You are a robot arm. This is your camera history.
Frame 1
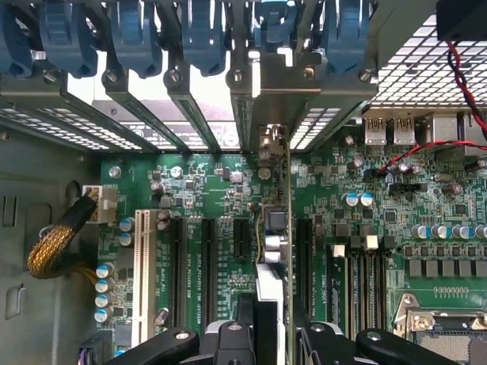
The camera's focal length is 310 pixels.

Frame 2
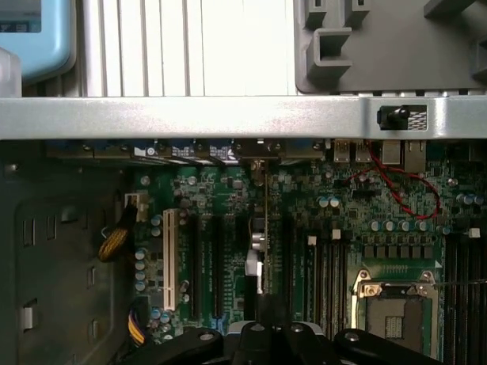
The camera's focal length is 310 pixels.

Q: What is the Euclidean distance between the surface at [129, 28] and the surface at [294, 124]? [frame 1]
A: 7.6 centimeters
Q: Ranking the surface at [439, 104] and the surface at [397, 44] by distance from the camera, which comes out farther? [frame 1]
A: The surface at [439, 104]
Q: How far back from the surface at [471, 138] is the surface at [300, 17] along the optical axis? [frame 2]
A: 16.2 centimeters
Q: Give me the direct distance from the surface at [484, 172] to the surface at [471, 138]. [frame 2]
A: 19.0 centimeters
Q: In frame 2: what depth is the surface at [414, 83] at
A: 28.1 centimeters
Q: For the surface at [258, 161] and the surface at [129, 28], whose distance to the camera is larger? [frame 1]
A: The surface at [258, 161]
